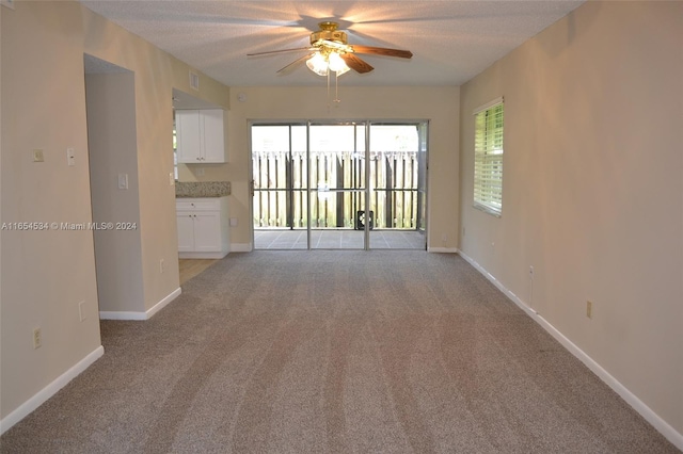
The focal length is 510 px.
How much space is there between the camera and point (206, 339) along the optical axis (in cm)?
396

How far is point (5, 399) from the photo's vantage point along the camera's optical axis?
2.62 metres

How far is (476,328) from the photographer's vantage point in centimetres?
417

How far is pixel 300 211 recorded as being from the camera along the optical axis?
8.45m

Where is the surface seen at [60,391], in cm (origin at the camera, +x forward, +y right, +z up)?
(306, -168, -98)

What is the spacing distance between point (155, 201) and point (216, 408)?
2.42 metres

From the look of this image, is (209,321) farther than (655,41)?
Yes

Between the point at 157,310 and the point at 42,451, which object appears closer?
the point at 42,451

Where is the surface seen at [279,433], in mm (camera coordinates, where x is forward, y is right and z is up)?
(2594, -316, -1045)

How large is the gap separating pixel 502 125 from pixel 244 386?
3932 mm

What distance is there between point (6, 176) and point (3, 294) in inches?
24.0

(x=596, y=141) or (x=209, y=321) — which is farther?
(x=209, y=321)

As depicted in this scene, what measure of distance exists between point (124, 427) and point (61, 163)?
5.35ft

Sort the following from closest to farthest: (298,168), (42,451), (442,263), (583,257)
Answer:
(42,451)
(583,257)
(442,263)
(298,168)

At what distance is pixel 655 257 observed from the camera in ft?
8.64

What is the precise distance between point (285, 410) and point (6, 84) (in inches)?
89.0

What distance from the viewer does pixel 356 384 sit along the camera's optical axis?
10.3 feet

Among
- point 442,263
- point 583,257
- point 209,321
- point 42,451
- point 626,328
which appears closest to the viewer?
point 42,451

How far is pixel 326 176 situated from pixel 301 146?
602 mm

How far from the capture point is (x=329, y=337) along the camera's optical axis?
3.99 meters

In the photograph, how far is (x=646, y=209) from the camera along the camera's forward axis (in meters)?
2.71

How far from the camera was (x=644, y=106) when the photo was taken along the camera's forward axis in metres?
2.74

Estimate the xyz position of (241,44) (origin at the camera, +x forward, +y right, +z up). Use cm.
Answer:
(470, -91, 168)
